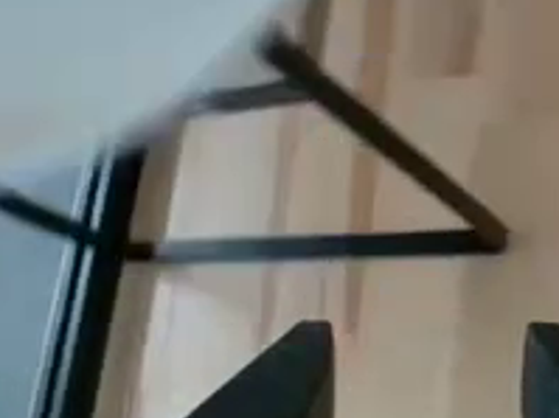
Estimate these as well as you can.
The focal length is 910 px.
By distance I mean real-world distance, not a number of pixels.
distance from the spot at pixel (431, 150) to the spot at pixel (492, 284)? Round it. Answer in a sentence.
Taking depth into account, the spot at pixel (431, 150) and the spot at pixel (492, 284) are 7 cm apart.
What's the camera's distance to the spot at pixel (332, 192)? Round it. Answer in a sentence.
Along the camera's viewing axis, the spot at pixel (332, 192) is 41 cm out.
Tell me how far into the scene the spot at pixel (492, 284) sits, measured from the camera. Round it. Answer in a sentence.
The distance between the lens and the spot at pixel (492, 284) is 35 cm.
